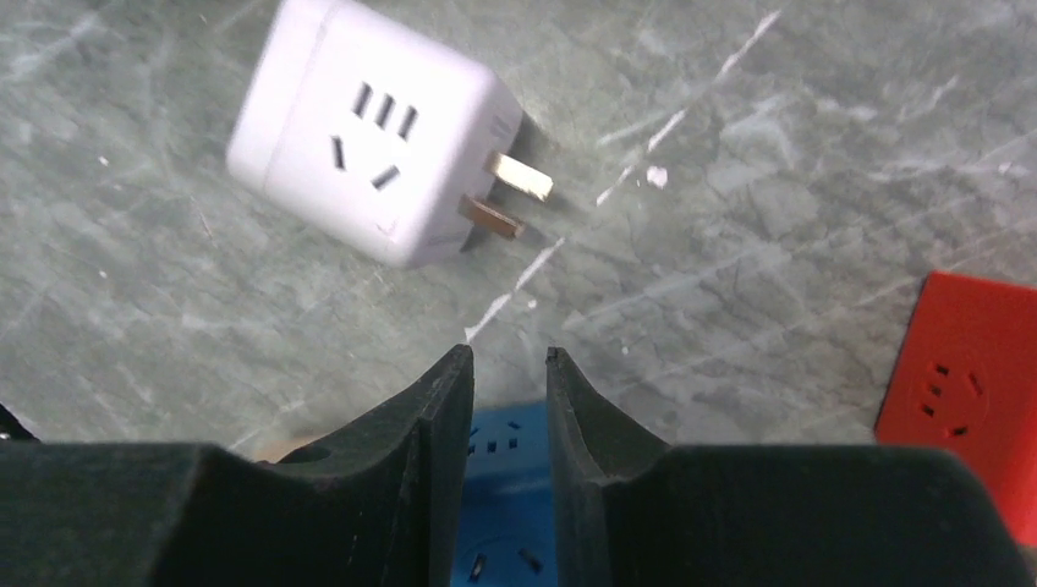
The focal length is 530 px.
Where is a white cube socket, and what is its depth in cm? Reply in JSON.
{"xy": [379, 121], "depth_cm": 12.9}
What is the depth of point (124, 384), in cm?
21.7
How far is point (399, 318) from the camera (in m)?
0.197
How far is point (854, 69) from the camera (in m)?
0.165
